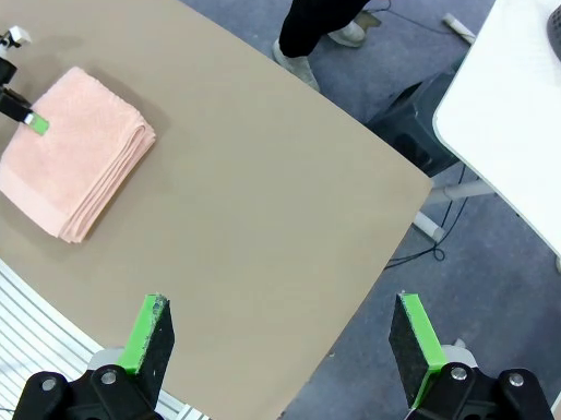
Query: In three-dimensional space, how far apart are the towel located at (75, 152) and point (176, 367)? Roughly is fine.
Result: I get 41 centimetres.
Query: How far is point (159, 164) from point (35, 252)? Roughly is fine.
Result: Around 29 centimetres.
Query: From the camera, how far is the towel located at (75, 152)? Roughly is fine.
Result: I'd estimate 59 centimetres.
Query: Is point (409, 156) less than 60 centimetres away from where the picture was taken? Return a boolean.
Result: False
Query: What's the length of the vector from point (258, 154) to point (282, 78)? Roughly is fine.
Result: My estimate is 15 centimetres.
